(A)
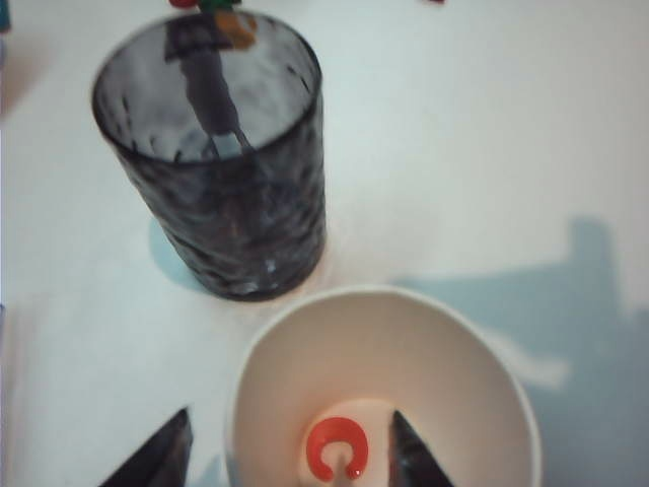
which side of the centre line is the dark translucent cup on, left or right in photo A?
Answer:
Left
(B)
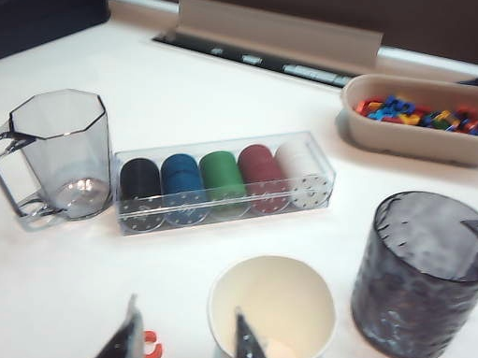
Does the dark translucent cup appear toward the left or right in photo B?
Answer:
Right
